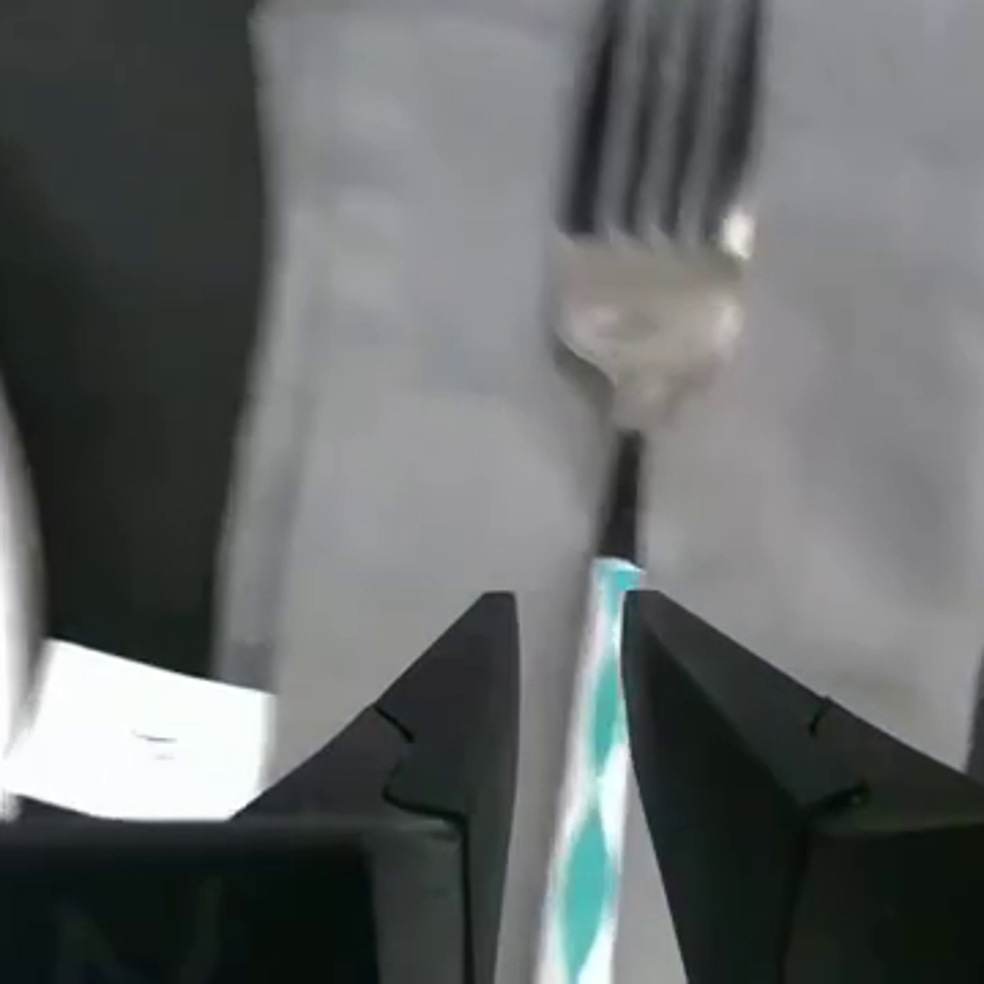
In the pointing direction, the distance still to close between the jaws and the white tag at (x=140, y=747) is 3 cm.
Moving straight along its axis, the tool tip reaches the level of the grey napkin at (x=832, y=463) after 4 cm.
For the fingers to line up with the grey napkin at (x=832, y=463), the hand should shift 4 cm to the right.
Relative to where the gripper currently aims, the fork at (x=657, y=209) lies 1 cm to the right and 5 cm up.
The distance from the fingertips to the striped handle at (x=578, y=933) is 7 cm.
For the fingers to line up with the white tag at (x=140, y=747), the hand should shift 7 cm to the left.
Depth-wise, along the approach, the fork at (x=657, y=209) lies in front of the fingers by 5 cm.
